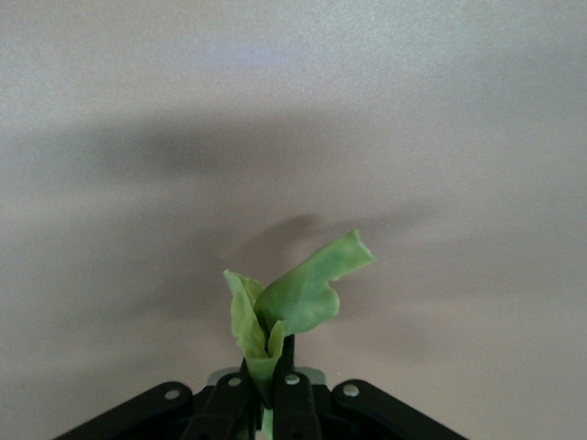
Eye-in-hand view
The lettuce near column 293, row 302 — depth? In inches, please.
Approx. 5.6 inches

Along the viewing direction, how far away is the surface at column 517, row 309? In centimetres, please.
Approx. 20.5 centimetres

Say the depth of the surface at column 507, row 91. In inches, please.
Approx. 6.5 inches

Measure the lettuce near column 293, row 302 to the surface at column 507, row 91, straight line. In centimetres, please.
Approx. 13.8 centimetres

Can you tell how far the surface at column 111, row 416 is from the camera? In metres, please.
Approx. 0.099 metres

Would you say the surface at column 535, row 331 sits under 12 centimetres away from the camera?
No

